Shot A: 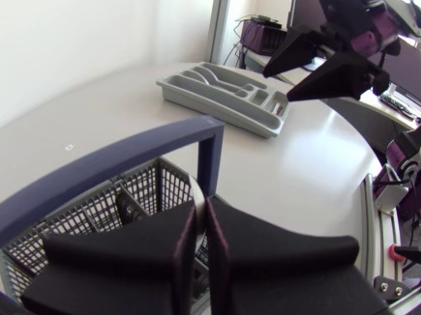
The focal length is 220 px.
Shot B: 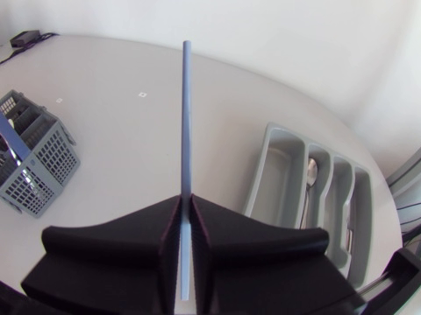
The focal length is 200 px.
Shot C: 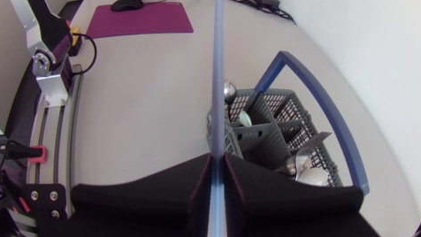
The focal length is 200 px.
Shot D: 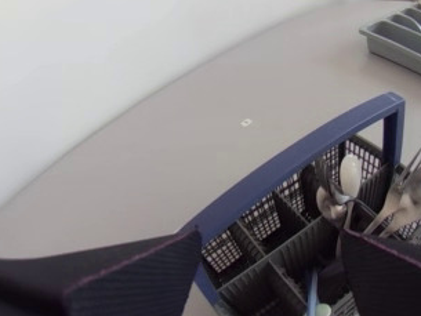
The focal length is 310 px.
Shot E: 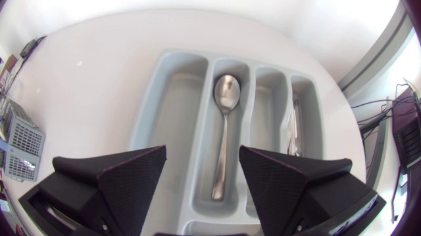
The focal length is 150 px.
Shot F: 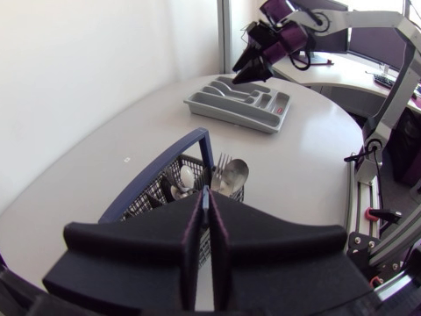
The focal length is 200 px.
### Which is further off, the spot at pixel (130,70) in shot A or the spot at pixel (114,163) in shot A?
spot at pixel (130,70) in shot A

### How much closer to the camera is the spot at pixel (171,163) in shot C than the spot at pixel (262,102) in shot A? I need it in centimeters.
31.4

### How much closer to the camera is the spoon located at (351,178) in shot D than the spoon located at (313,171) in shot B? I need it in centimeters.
11.3

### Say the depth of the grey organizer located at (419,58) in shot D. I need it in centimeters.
49.2

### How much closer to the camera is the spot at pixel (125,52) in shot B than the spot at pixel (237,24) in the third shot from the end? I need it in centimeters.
21.0

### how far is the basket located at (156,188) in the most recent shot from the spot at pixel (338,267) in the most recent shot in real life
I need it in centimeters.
36.8

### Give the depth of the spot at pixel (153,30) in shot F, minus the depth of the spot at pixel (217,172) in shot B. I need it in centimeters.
41.7

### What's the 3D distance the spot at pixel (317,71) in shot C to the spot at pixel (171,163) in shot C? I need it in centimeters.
59.5

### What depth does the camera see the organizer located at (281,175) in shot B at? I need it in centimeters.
37.8

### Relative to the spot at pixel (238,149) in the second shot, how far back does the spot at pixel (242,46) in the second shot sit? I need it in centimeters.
14.5

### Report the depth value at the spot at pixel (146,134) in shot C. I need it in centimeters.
36.6

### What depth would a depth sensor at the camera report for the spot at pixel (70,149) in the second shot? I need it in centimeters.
27.0

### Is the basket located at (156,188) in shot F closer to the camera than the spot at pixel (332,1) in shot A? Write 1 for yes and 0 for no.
0

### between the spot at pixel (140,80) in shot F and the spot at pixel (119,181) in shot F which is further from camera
spot at pixel (140,80) in shot F

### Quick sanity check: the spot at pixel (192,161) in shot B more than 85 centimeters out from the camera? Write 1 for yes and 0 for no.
0

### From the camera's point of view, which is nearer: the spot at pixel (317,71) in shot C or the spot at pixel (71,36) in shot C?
spot at pixel (71,36) in shot C

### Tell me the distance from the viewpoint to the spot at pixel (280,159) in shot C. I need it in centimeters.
27.8

